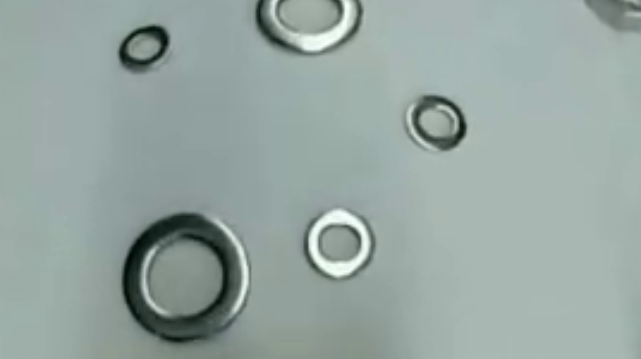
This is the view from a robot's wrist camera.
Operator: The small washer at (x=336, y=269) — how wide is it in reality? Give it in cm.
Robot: 1.7 cm
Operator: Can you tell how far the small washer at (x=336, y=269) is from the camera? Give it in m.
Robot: 0.134 m
